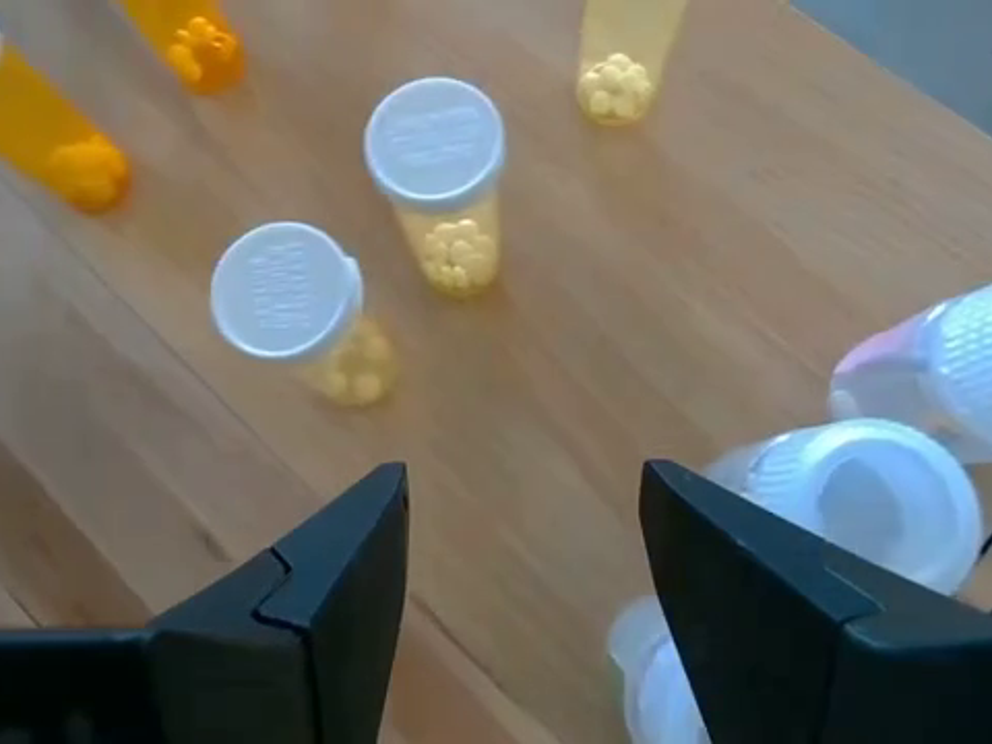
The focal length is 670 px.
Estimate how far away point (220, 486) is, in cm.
32.1
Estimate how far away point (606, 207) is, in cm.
18.0
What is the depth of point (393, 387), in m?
0.176
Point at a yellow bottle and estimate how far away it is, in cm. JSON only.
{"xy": [191, 34], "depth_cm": 18.5}
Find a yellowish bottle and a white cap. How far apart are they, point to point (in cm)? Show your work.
Yellowish bottle: at (608, 52), depth ≈ 16.7 cm
White cap: at (432, 141), depth ≈ 12.5 cm
Difference in the image plane ≈ 5.6 cm
Depth difference = 16.7 − 12.5 = 4.2 cm
Total distance = √(difference in the image plane² + depth difference²) = √(5.6² + 4.2²) = 7.0 cm
